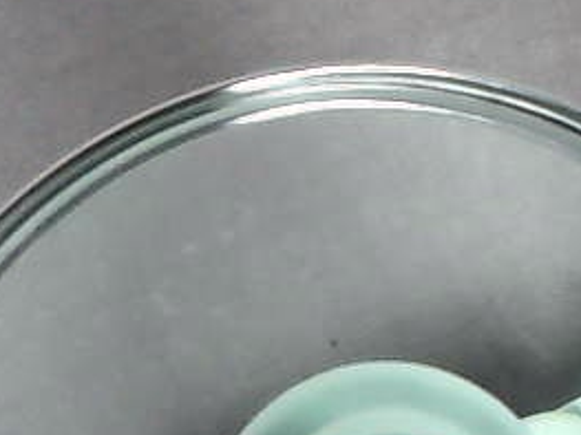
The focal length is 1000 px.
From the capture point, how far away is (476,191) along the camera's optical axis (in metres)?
0.492

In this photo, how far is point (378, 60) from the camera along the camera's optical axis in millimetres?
542

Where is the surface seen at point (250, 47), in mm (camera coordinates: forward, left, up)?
(552, 21, 92)

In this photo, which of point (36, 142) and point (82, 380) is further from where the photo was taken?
point (36, 142)

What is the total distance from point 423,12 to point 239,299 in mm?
193

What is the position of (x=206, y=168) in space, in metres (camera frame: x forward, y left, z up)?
(0.486, 0.040, 0.023)

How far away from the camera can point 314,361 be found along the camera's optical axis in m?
0.472

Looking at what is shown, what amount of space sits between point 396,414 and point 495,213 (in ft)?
1.282

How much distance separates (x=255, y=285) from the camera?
19.14 inches

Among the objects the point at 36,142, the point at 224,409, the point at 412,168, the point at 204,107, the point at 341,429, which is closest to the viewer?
the point at 341,429

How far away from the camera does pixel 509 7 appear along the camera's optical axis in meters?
0.547

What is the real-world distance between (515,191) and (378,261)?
7.7 cm

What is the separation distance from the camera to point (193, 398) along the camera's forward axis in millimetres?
469

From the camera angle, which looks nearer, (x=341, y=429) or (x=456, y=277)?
(x=341, y=429)

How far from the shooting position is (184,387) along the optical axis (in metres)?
0.471

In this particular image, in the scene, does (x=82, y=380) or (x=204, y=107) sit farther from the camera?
(x=82, y=380)

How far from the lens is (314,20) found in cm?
55.6

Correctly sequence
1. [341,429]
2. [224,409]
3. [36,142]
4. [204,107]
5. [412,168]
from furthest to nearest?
[36,142], [412,168], [224,409], [204,107], [341,429]

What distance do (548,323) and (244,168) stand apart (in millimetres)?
164

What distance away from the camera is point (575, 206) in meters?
0.484

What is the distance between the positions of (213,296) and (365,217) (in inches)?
3.27

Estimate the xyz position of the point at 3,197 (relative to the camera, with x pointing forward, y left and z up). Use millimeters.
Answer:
(523, 143, 10)

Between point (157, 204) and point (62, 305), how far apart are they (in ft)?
0.212
